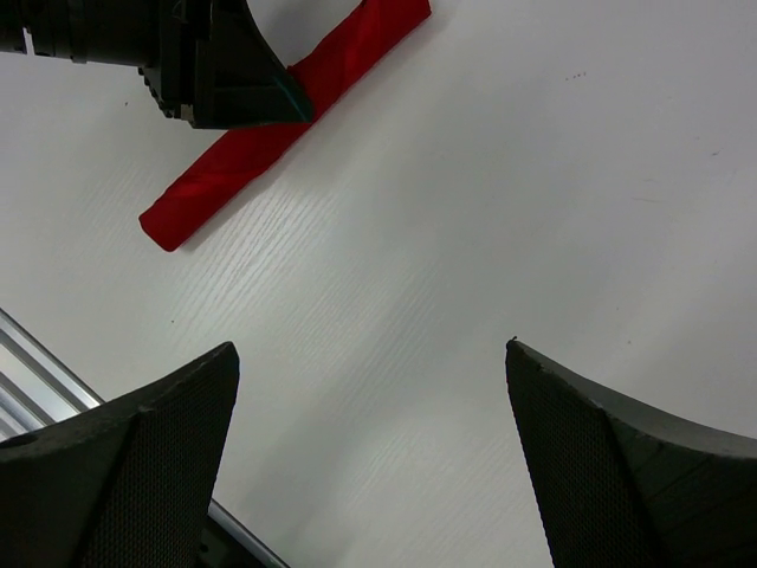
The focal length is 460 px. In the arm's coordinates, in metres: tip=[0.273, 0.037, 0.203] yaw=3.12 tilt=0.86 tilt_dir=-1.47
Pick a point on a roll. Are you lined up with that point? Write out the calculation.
Roll: at (237, 167)
Going straight down, the gripper lands at: (408, 310)
Offset right in the image ≈ -0.129 m
Offset up in the image ≈ 0.108 m
Image right, in the arm's axes = (cos(yaw), sin(yaw)) = (cos(3.12), sin(3.12)) = (-1.000, 0.022)
Image up, in the arm's axes = (-sin(yaw), cos(yaw)) = (-0.022, -1.000)
Move = offset right × image right + offset up × image up = -0.129 × (-1.000, 0.022) + 0.108 × (-0.022, -1.000) = (0.127, -0.111) m
Target = tip + move = (0.273, 0.037) + (0.127, -0.111) = (0.400, -0.074) m
Distance to move = √(0.127² + (-0.111)²) = 0.169 m
Lined up (within 0.02 m)? 0.169 ≥ 0.02, so no
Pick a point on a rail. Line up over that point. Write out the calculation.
Rail: at (23, 367)
Going straight down, the gripper lands at: (408, 310)
Offset right in the image ≈ -0.332 m
Offset up in the image ≈ -0.051 m
Image right, in the arm's axes = (cos(yaw), sin(yaw)) = (cos(3.12), sin(3.12)) = (-1.000, 0.022)
Image up, in the arm's axes = (-sin(yaw), cos(yaw)) = (-0.022, -1.000)
Move = offset right × image right + offset up × image up = -0.332 × (-1.000, 0.022) + (-0.051) × (-0.022, -1.000) = (0.333, 0.044) m
Target = tip + move = (0.273, 0.037) + (0.333, 0.044) = (0.606, 0.081) m
Distance to move = √(0.333² + 0.044²) = 0.336 m
Lined up before the move (within 0.02 m)? 0.336 ≥ 0.02, so no
